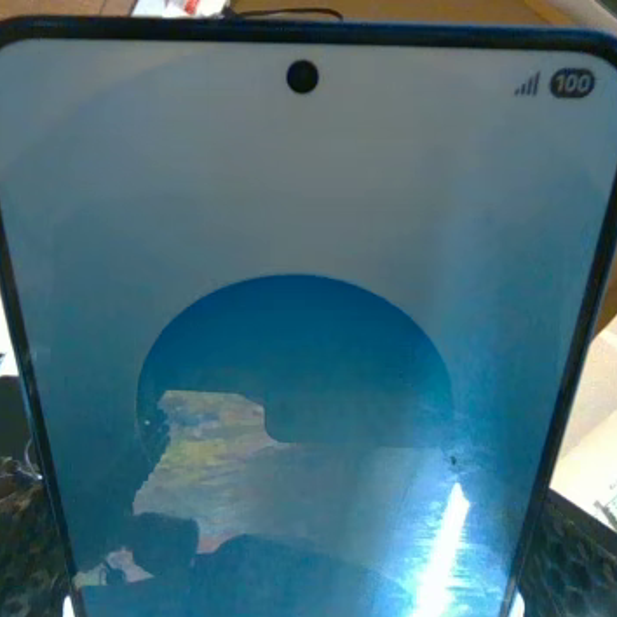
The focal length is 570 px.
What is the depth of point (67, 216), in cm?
6.9
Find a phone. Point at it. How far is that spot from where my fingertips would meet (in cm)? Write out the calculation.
Where the fingertips would meet: at (296, 515), depth ~ 9.5 cm
Phone: at (307, 203), depth ~ 6.8 cm
Forward = object depth - fingertip depth = 6.8 - 9.5 = -2.7 cm
Right of the fingertips ~ 0.2 cm
Down from the fingertips ~ -4.7 cm
Straight-line distance = sqrt(forward**2 + right**2 + down**2) = sqrt((-2.7)**2 + 0.2**2 + (-4.7)**2) = 5.4 cm
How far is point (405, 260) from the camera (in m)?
0.071
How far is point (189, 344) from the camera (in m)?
0.076
